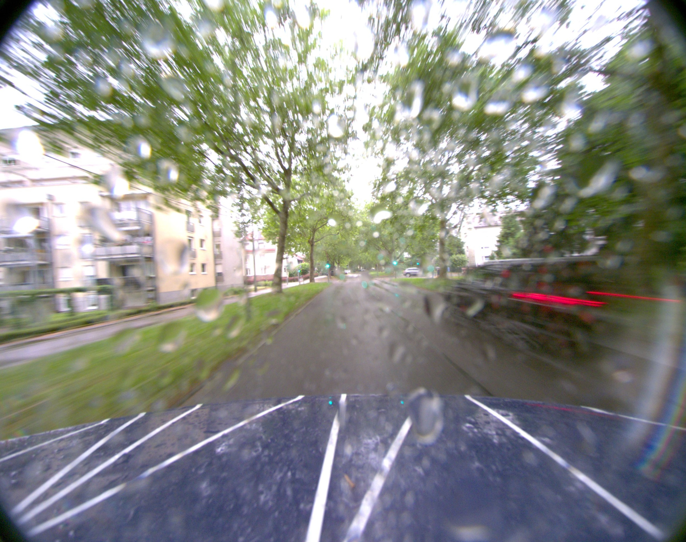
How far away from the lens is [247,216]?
17.5 m

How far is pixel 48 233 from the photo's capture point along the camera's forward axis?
20.4m

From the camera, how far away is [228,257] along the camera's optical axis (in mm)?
29972

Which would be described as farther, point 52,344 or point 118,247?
point 118,247

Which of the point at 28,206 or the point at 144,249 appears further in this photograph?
the point at 28,206

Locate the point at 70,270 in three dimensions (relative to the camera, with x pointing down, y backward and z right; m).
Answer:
(-0.32, -20.71, -23.56)

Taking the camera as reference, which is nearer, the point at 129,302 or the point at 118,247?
the point at 118,247

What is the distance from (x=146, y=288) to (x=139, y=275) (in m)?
2.67

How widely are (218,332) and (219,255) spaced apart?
2540cm

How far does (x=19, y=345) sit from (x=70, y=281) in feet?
59.7

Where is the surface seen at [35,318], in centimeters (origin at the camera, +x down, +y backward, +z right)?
(295, -1591, -2037)

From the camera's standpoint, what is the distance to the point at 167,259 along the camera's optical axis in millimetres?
21471

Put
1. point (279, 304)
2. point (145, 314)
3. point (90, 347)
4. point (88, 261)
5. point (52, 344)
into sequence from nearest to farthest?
point (90, 347) → point (52, 344) → point (279, 304) → point (145, 314) → point (88, 261)

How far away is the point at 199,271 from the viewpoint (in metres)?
26.0

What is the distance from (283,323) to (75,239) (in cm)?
2481

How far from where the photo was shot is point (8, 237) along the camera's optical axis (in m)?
19.4

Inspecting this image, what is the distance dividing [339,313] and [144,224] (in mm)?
20060

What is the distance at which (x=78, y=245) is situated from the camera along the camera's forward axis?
20.5 meters

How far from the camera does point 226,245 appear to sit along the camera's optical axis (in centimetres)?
2958

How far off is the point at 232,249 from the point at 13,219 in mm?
17564

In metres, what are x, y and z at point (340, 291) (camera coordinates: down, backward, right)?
(1.44, -19.86, -0.30)

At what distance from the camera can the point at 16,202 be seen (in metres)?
20.6

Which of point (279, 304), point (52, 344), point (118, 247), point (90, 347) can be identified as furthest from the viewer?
point (118, 247)
